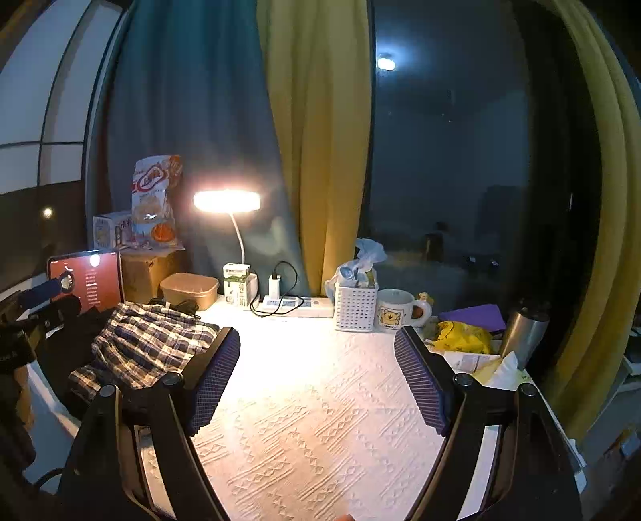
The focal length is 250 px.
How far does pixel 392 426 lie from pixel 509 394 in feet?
1.095

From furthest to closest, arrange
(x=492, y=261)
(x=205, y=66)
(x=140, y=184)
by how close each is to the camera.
(x=492, y=261) > (x=140, y=184) > (x=205, y=66)

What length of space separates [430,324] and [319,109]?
1.869 ft

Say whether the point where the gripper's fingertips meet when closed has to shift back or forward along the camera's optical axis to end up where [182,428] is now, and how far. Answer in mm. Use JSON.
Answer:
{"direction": "back", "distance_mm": 74}

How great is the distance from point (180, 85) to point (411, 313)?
0.920 meters

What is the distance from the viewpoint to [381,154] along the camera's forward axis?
715 millimetres

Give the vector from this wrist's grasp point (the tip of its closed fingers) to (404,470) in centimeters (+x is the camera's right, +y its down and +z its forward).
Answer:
(12.1, 24.5, 10.9)

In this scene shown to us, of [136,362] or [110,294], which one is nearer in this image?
[136,362]

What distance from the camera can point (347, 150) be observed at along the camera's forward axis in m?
0.502

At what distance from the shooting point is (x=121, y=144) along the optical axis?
1.927ft

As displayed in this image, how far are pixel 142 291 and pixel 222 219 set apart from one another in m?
0.321

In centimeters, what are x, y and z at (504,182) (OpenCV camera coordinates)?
(73.1, -32.2, 71.2)

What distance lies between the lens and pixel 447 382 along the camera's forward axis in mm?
73

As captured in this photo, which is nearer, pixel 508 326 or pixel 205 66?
pixel 508 326

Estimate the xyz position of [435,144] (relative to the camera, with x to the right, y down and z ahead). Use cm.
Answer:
(41.0, -41.7, 70.7)

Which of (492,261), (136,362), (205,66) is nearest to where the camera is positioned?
(136,362)

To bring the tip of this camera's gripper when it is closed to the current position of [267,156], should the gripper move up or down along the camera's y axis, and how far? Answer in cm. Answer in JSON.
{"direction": "up", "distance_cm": 28.3}

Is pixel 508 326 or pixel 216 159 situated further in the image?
pixel 216 159

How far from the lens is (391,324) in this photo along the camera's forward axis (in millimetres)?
563

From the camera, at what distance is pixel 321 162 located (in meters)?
0.549

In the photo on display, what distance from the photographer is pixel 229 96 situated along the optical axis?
496mm

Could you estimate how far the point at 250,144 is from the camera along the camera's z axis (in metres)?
0.518

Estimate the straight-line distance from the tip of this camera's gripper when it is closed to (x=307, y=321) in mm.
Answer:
506

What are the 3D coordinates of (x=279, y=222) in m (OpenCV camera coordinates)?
(-0.087, -0.104, 0.589)

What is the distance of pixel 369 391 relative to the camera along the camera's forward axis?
40.0 cm

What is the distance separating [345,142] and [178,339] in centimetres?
54.8

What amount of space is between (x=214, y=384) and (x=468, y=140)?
98.7cm
